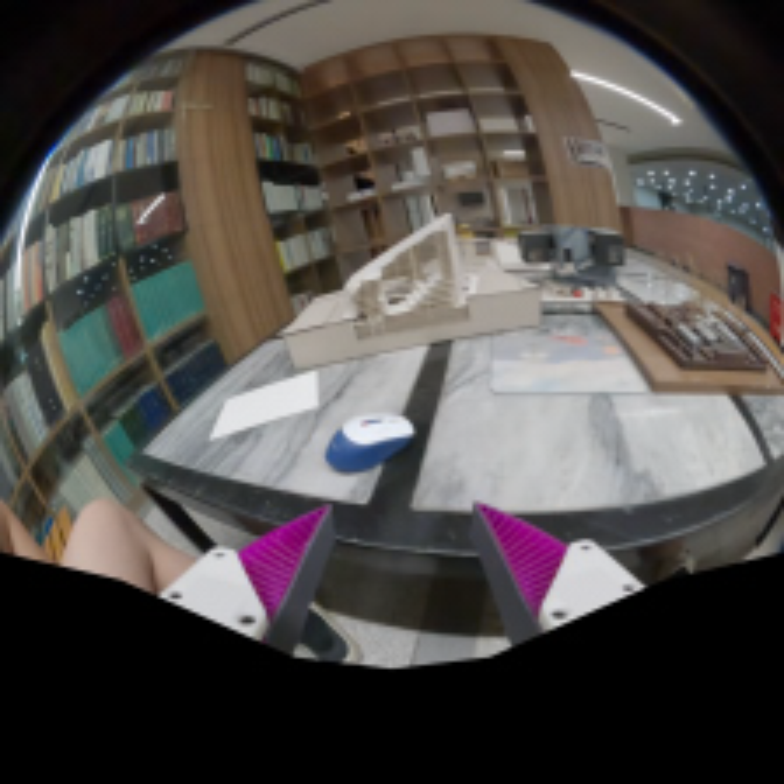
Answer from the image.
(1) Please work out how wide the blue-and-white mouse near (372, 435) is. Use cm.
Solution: 6.3 cm
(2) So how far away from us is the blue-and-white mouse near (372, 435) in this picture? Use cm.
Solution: 34.9 cm
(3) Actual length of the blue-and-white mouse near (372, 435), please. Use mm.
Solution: 108 mm
